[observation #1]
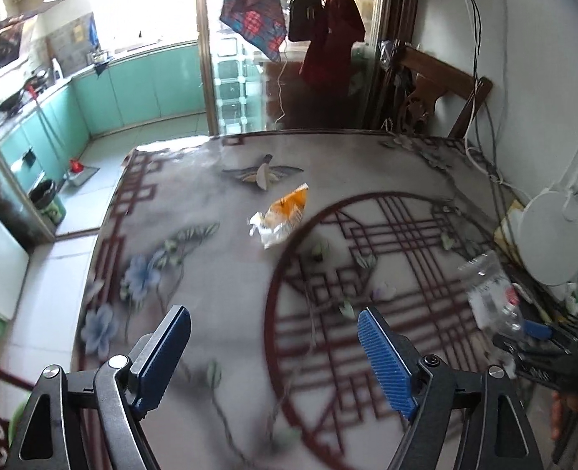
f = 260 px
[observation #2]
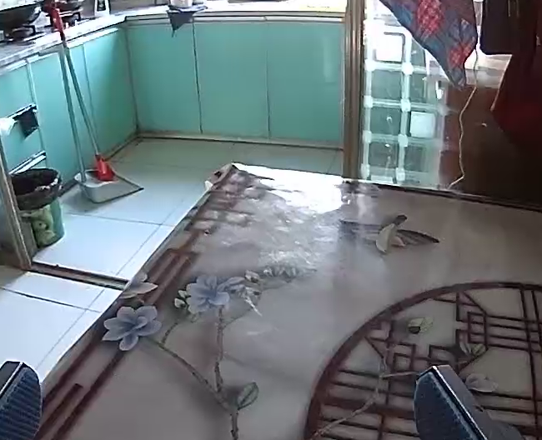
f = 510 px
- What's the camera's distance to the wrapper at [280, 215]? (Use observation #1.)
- The camera is 31.3 cm from the wrapper at [280, 215].
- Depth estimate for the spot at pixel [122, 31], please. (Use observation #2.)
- Its depth is about 272.0 cm.
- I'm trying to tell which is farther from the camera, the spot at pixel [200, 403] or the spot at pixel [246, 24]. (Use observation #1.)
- The spot at pixel [246, 24] is the farther one.
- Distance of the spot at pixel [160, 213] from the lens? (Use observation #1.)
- Depth: 34.6 cm.
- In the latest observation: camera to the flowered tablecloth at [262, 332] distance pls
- The camera is 49.9 cm from the flowered tablecloth at [262, 332].
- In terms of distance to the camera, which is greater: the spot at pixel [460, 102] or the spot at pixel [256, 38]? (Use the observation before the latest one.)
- My answer is the spot at pixel [256, 38].
